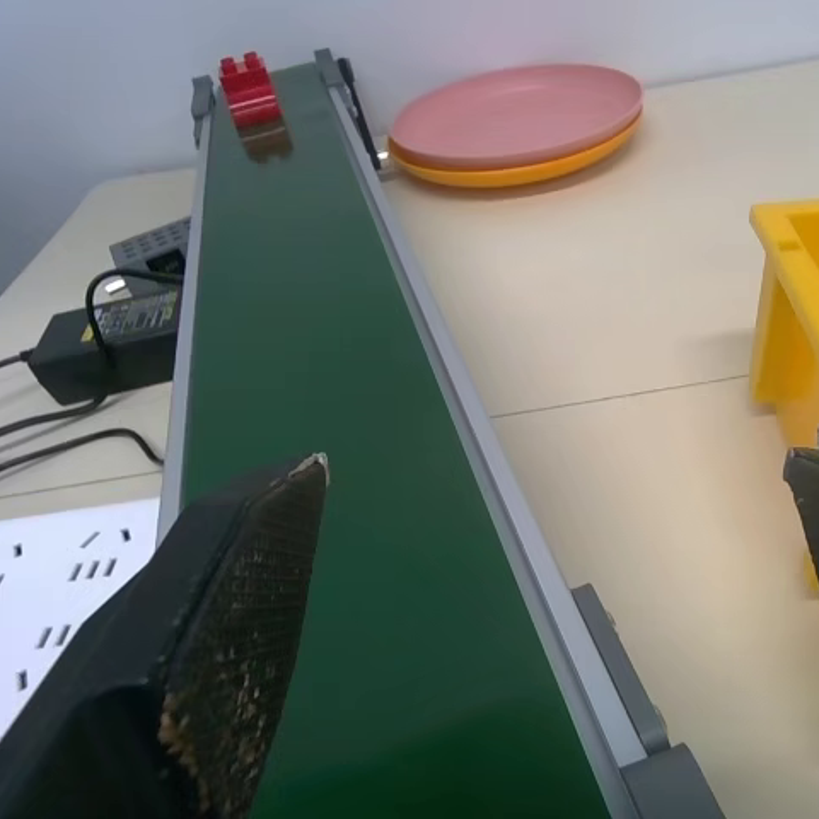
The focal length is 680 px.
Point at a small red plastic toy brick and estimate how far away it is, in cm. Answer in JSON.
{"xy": [248, 84], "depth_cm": 48.0}
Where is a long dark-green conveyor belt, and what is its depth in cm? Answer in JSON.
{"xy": [463, 686], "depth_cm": 14.7}
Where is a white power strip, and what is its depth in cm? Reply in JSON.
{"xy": [34, 575], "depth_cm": 24.1}
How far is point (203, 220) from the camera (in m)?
0.364
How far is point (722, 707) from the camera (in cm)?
20.1
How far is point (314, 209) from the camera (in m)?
0.343
